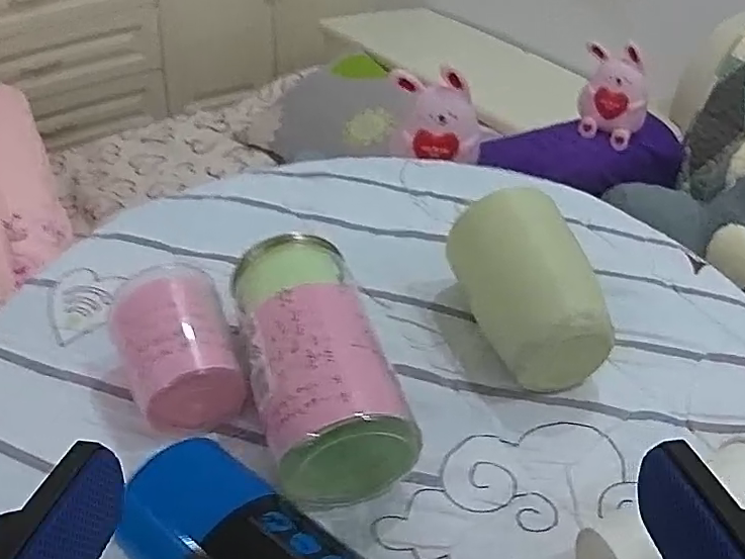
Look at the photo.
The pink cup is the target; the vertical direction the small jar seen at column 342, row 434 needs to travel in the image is up.
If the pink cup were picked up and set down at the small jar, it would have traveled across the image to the right.
